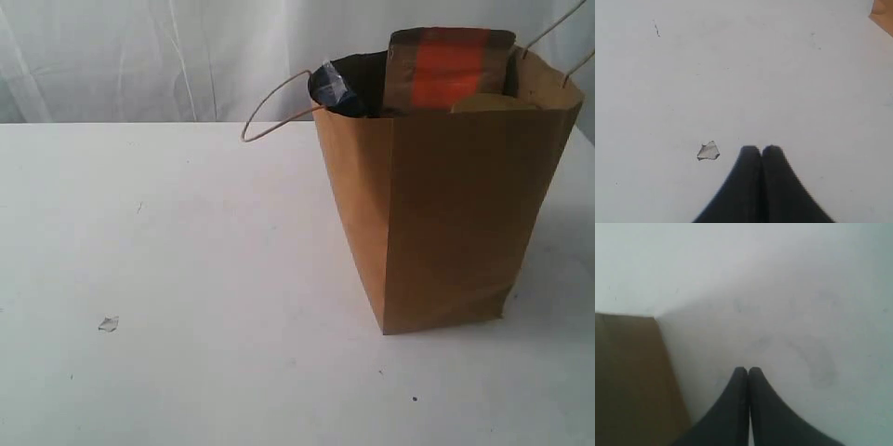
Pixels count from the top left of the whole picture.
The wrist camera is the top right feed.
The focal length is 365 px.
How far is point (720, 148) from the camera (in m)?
0.357
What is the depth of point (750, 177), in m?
0.094
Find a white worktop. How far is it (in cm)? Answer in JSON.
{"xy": [668, 62], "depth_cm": 45.2}
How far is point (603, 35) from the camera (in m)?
0.480
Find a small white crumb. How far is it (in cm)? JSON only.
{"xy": [709, 151], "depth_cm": 35.3}
